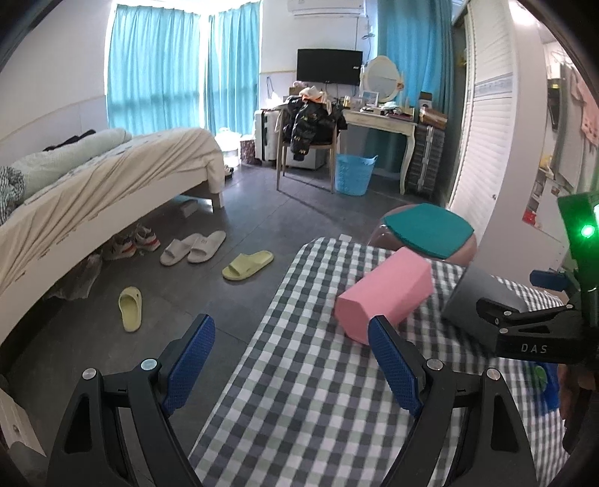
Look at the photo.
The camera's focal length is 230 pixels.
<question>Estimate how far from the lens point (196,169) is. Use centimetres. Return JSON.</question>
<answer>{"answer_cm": 123.6}</answer>
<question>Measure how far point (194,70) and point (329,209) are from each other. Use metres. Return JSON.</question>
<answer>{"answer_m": 2.887}</answer>
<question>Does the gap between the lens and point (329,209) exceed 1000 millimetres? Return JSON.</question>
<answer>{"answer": true}</answer>
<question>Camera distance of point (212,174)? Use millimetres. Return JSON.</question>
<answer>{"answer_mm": 1334}</answer>
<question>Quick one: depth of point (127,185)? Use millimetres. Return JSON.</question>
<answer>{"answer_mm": 847}</answer>
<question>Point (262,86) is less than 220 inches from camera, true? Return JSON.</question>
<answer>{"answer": true}</answer>
